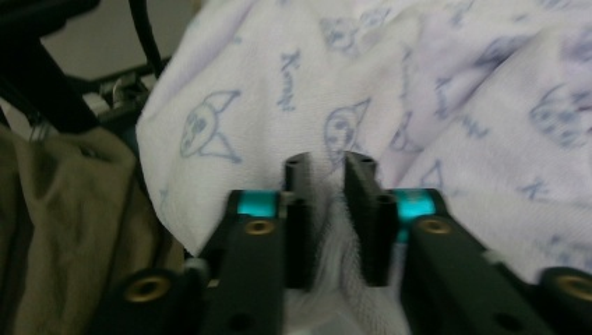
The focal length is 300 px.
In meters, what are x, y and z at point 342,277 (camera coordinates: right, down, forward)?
(0.014, 0.033, 0.091)

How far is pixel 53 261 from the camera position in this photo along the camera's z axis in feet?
0.672

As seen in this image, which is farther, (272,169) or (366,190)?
(272,169)

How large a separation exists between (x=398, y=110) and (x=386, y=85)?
14mm

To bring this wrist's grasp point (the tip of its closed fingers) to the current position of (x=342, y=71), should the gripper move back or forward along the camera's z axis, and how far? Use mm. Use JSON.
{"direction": "forward", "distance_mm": 35}

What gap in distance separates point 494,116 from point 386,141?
0.064 meters

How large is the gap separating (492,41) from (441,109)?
5.6 centimetres

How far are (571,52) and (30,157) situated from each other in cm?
37.6

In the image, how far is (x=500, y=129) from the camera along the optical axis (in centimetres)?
15.1

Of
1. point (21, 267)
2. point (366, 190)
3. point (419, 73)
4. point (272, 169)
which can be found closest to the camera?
point (366, 190)

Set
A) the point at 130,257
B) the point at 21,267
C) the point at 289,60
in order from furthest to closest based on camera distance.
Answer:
the point at 130,257 > the point at 21,267 > the point at 289,60

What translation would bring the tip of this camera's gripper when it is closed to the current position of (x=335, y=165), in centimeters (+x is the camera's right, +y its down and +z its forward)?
(0.7, -0.7, 0.5)

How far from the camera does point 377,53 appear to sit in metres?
0.158

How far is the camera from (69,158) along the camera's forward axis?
0.875 ft

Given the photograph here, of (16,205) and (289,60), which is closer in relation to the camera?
(289,60)

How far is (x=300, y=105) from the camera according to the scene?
12.8 cm

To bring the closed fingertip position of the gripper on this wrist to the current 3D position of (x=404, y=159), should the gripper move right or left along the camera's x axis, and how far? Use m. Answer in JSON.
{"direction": "right", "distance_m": 0.046}

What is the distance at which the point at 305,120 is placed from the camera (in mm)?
125

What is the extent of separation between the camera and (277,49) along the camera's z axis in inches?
5.71

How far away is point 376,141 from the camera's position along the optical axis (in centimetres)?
13.7

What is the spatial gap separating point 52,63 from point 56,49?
1594mm

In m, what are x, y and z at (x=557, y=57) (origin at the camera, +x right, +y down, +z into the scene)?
(0.141, -0.059, 0.163)

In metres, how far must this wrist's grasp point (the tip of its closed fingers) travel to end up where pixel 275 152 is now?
0.021

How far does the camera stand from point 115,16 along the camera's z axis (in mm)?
1665

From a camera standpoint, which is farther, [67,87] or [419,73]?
[67,87]

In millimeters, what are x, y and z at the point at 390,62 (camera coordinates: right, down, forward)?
(50, -55, 159)
